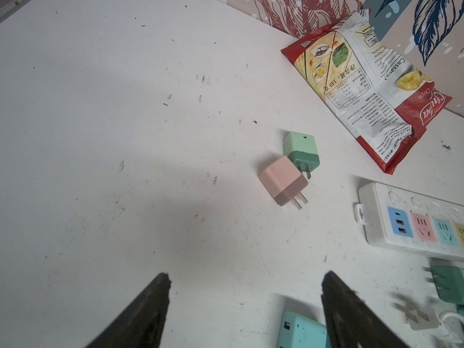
TCP vertical move in camera frame for the light teal plug at [458, 286]:
down
the light teal plug at [458, 286] left or right of hand:
right
the green plug at [299, 144] left/right of gripper:
right
